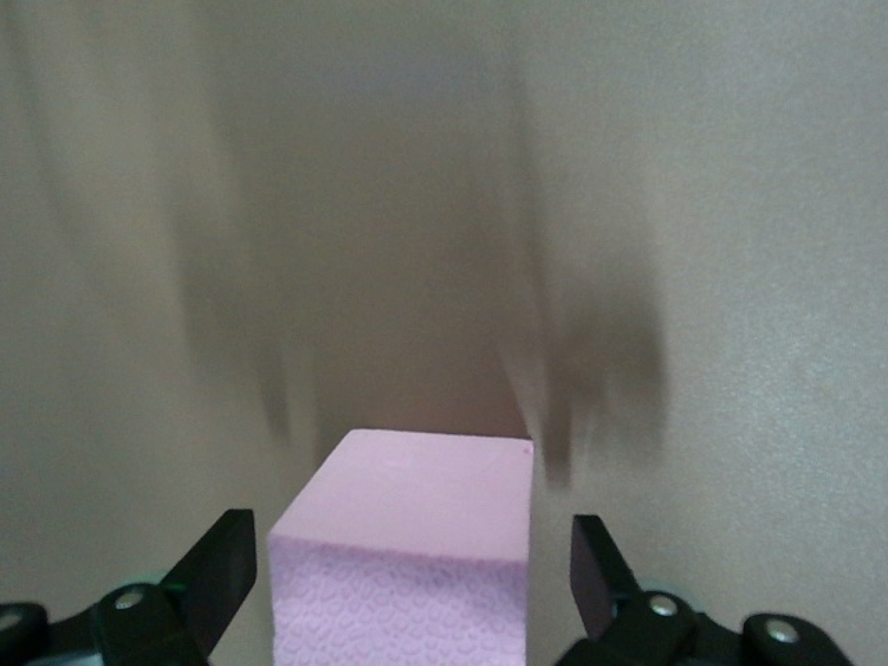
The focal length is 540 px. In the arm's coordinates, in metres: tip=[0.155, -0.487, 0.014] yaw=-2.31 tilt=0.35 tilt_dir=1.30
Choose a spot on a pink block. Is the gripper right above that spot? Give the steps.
Pink block: pixel (398, 548)
Where the gripper would land: (414, 542)
Offset right in the image ≈ 0.014 m (measured in the arm's xy plane; from this camera angle, the point appears left of the landing spot)
Offset up in the image ≈ 0.029 m
Image right, in the arm's axes = (cos(yaw), sin(yaw)) = (cos(-2.31), sin(-2.31)) = (-0.674, -0.739)
Image up, in the arm's axes = (-sin(yaw), cos(yaw)) = (0.739, -0.674)
Move = offset right * image right + offset up * image up = 0.014 * (-0.674, -0.739) + 0.029 * (0.739, -0.674) = (0.012, -0.030) m
New position = tip + move = (0.155, -0.487) + (0.012, -0.030) = (0.167, -0.517) m
Distance to move = sqrt(0.012^2 + (-0.030)^2) = 0.032 m
Lined up (within 0.02 m)? 0.032 >= 0.02, so no
